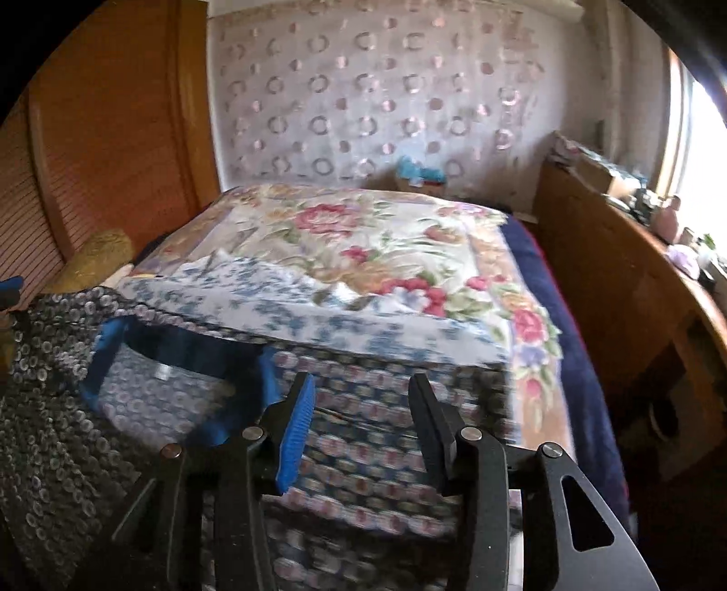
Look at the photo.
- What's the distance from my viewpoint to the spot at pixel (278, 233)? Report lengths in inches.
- approx. 37.1 inches
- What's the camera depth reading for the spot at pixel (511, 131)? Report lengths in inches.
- approx. 53.8 inches
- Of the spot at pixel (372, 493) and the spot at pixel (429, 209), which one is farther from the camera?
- the spot at pixel (429, 209)
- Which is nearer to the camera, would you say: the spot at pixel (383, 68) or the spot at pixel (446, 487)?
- the spot at pixel (446, 487)
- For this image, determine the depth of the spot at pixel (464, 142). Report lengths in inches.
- approx. 59.4 inches
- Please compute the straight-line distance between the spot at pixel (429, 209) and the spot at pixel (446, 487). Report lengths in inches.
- approx. 46.6 inches
